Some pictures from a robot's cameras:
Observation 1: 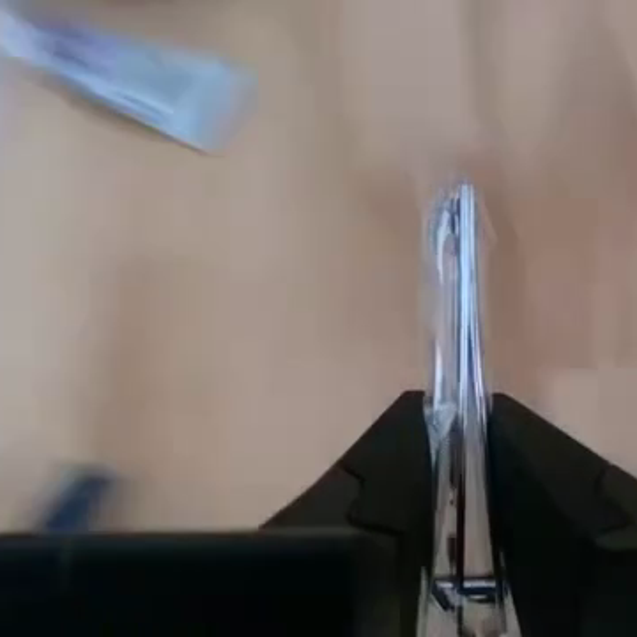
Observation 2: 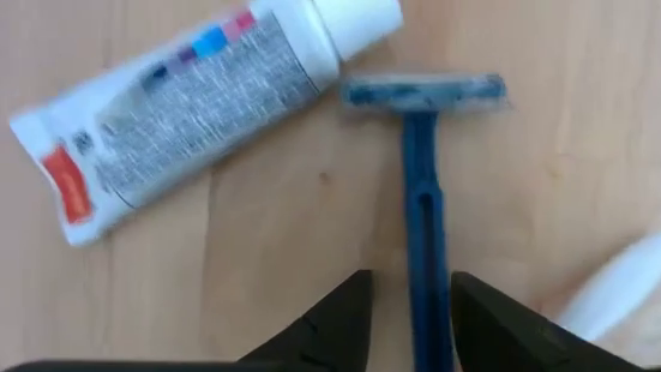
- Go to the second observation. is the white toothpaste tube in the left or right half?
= left
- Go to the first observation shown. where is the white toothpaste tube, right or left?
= left
